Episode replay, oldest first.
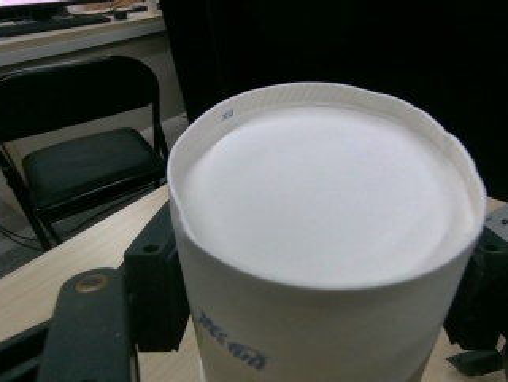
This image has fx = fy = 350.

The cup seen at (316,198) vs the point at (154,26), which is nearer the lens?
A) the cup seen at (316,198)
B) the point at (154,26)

A

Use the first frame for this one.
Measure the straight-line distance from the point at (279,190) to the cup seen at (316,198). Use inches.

0.3in

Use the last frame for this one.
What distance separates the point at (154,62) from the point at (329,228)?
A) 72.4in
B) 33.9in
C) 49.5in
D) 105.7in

A

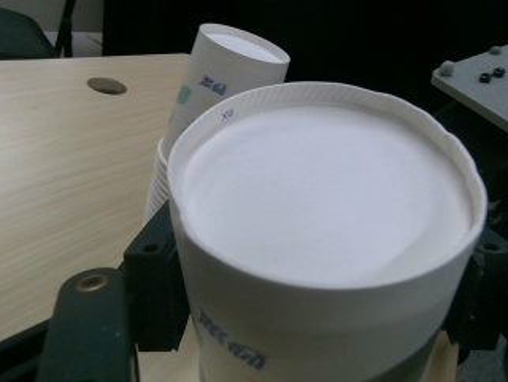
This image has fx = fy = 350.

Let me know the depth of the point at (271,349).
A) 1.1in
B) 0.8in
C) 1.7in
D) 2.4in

D

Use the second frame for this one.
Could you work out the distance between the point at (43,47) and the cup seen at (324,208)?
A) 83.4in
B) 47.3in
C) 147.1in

B

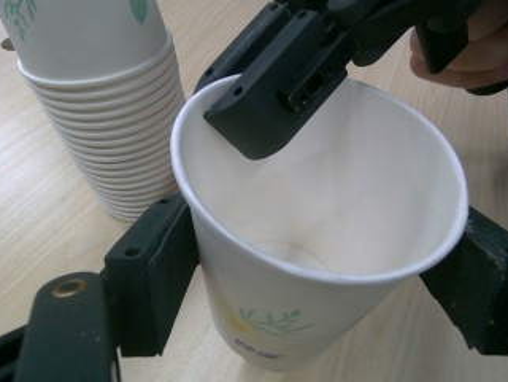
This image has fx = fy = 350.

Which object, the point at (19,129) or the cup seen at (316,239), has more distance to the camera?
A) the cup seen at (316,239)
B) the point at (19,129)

B

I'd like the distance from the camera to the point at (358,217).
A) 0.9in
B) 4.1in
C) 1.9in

B

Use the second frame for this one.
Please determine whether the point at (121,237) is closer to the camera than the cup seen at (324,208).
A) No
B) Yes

A

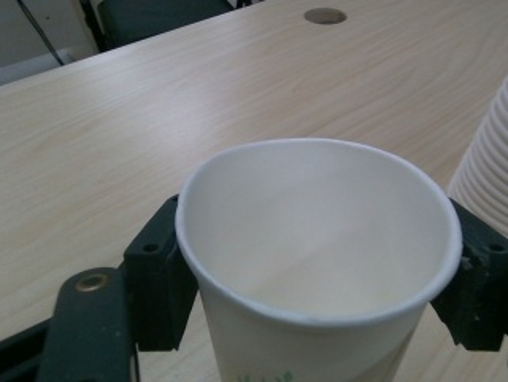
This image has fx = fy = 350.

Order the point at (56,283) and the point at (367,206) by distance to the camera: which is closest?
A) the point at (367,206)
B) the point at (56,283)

A

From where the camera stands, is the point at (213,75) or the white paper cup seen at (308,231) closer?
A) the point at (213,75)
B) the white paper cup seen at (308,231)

B

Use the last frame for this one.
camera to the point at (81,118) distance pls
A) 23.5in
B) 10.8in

B

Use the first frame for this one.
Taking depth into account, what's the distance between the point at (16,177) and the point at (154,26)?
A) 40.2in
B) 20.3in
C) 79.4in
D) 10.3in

A

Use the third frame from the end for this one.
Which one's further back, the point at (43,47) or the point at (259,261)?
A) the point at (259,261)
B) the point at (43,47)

B

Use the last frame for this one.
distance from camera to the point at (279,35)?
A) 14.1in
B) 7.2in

A

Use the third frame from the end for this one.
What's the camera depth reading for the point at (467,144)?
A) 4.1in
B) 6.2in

B

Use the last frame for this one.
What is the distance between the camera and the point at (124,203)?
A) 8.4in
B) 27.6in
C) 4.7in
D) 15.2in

A

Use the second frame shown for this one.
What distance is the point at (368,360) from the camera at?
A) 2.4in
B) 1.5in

A

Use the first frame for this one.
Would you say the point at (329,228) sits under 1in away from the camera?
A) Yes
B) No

B

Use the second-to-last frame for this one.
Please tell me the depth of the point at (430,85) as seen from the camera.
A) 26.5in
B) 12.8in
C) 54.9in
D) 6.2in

B

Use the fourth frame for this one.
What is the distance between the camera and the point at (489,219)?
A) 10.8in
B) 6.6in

B

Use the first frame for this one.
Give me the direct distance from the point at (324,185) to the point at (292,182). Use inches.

0.3in

